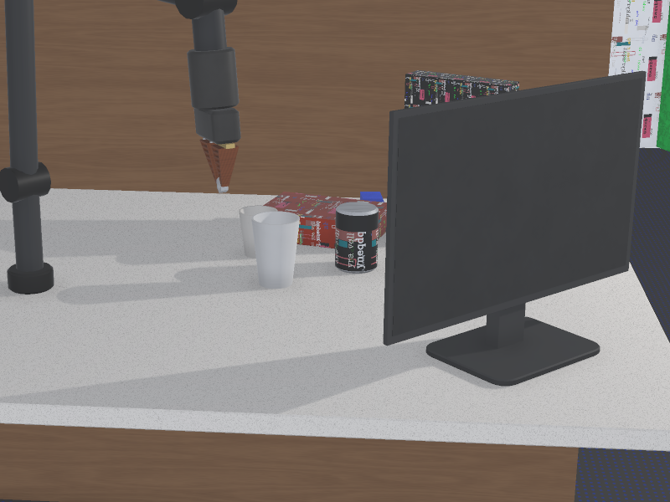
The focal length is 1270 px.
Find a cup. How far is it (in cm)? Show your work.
Pixel: (275, 247)
Opposite edges: (275, 211), (275, 288)
Span in pixels = 288 - 211 = 77 px
True span ≈ 13.3 cm
Depth = focal length · true span / span in pixels = 1270 · 13.3 / 77 = 219.4 cm
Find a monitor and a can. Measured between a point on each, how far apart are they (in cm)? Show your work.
Monitor: pixel (508, 217), depth ≈ 178.0 cm
Can: pixel (356, 237), depth ≈ 217.2 cm
Gap across the image ≈ 20.8 cm
Depth gap = 217.2 - 178.0 = 39.2 cm
Straight-line distance = √(gap across the image² + depth gap²) = √(20.8² + 39.2²) = 44.4 cm
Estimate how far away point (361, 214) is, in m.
2.161
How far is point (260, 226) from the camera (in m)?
2.078
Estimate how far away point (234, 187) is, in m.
2.800
